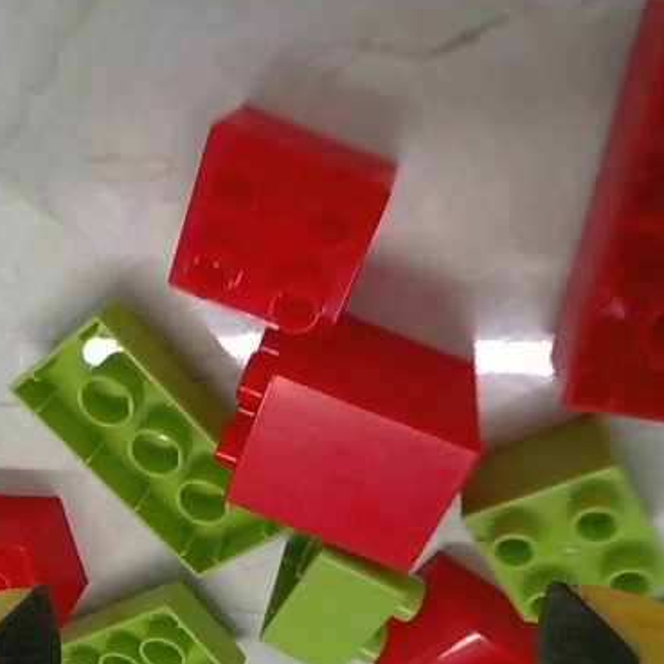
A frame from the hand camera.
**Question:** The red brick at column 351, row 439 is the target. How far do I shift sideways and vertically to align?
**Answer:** right by 1 cm / up by 0 cm

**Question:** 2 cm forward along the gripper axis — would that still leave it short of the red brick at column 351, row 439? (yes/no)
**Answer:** yes

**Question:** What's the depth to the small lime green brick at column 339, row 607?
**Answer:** 14 cm

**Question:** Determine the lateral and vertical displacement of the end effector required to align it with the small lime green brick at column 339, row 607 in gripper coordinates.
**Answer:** right by 1 cm / down by 4 cm

